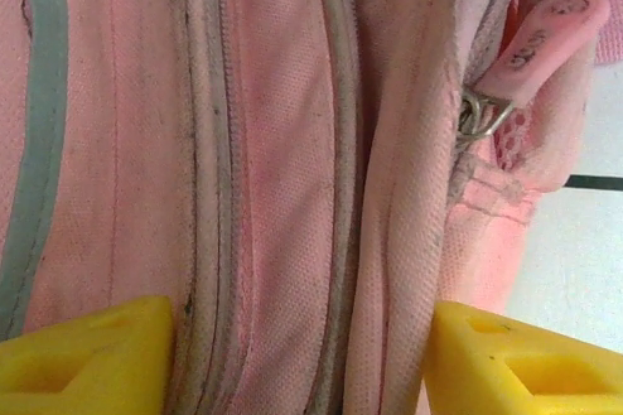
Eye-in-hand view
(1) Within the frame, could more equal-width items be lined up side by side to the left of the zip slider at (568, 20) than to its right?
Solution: yes
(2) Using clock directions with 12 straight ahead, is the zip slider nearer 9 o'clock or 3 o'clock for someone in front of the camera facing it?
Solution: 9 o'clock
